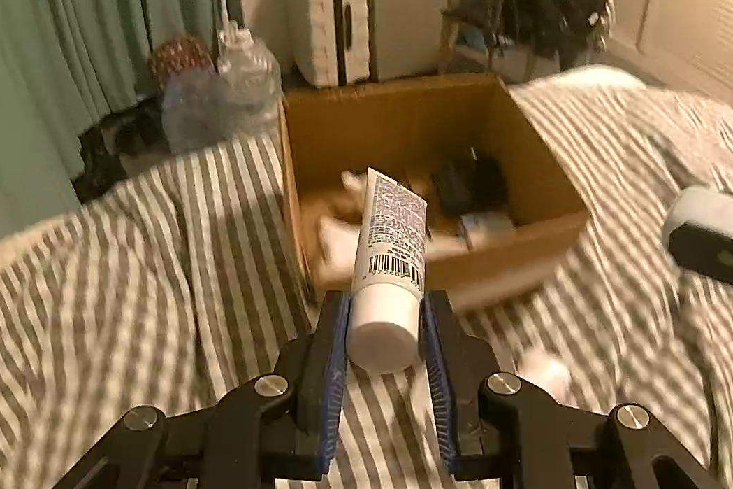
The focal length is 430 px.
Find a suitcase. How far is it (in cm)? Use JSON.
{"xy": [323, 20], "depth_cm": 166.9}
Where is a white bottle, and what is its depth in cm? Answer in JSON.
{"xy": [542, 371], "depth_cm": 28.9}
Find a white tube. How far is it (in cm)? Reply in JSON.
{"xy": [388, 262], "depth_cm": 12.5}
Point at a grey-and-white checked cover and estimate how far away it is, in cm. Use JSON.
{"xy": [120, 310], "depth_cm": 25.5}
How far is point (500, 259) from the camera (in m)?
0.285
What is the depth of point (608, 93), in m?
0.625
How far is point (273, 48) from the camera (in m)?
2.065
